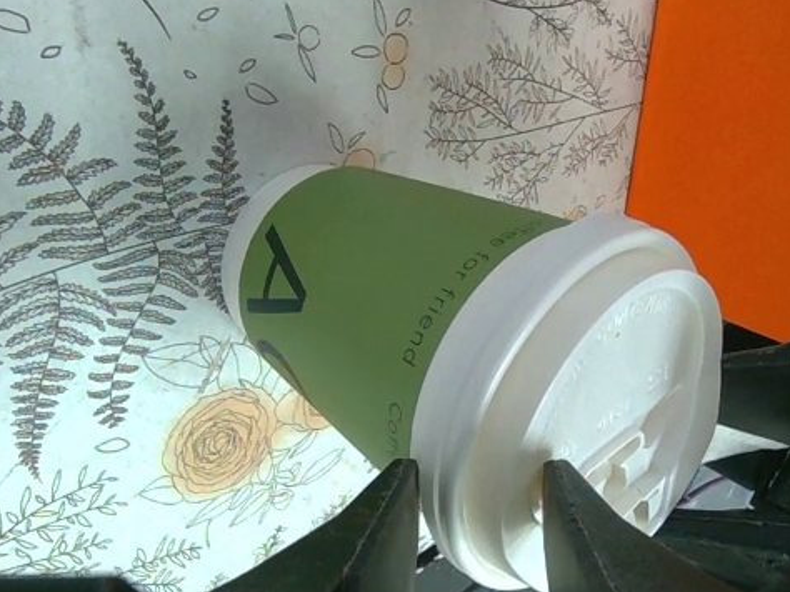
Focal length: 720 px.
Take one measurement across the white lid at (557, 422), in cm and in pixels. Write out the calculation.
Actual size ~ 8.1 cm
Edge pixels: (464, 571), (672, 239)
Size in pixels = sqrt((672 - 464)**2 + (571 - 239)**2) = 392 px
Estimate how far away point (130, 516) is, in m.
0.22
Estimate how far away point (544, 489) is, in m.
0.14
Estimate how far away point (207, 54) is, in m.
0.18
